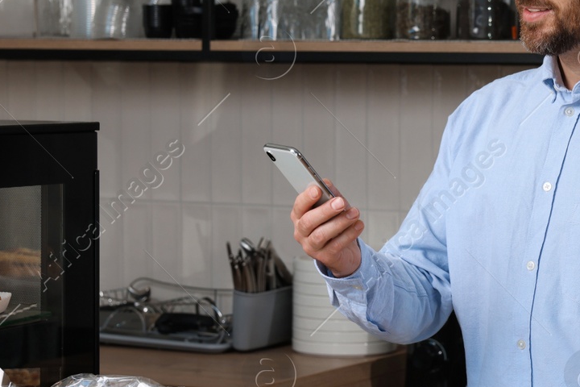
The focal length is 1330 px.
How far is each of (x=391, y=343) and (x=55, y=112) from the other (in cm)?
117

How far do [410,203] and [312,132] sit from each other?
33 centimetres

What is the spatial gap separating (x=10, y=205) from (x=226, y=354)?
1.37 m

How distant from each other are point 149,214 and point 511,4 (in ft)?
3.96

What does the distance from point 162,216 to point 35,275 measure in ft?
5.57

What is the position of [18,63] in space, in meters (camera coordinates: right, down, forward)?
(-0.73, -0.35, 3.69)

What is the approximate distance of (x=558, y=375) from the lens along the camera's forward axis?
5.52ft

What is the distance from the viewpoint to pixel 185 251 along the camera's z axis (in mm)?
3489

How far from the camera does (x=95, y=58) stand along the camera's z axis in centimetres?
324

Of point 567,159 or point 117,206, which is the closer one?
point 567,159

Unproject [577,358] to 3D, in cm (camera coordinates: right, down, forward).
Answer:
(37, 21, 167)

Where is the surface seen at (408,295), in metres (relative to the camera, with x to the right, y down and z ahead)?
(0.16, 0.14, 1.76)

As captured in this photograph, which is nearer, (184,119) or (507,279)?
(507,279)

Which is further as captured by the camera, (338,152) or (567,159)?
(338,152)

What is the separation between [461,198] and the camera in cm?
182

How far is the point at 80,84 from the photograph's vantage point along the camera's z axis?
3.60m

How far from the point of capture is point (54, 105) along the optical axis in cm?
364

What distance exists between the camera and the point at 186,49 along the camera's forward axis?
3098mm

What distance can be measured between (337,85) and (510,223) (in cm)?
156

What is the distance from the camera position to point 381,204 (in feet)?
10.6

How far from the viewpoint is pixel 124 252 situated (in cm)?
357
